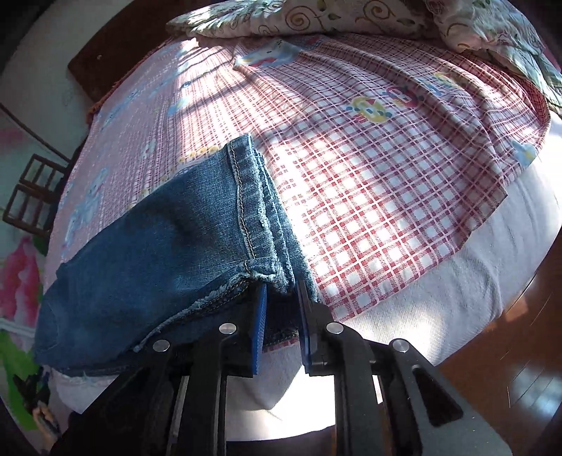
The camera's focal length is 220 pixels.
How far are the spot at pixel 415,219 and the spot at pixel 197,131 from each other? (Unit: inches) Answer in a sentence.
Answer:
distance from the spot at pixel 415,219 to the spot at pixel 197,131 is roughly 11 inches
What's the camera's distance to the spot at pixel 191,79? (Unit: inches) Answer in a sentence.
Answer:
The spot at pixel 191,79 has a depth from the camera of 15 inches.
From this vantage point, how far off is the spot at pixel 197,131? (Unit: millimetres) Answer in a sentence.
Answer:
Relative to the camera, the spot at pixel 197,131 sits at a depth of 256 millimetres.
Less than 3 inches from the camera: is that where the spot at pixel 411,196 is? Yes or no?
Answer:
No
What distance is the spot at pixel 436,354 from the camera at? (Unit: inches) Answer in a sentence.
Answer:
Measured from the camera, the spot at pixel 436,354 is 4 inches away.
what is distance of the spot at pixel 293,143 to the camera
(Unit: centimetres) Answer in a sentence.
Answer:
From the viewpoint of this photo, the spot at pixel 293,143 is 18 centimetres away.
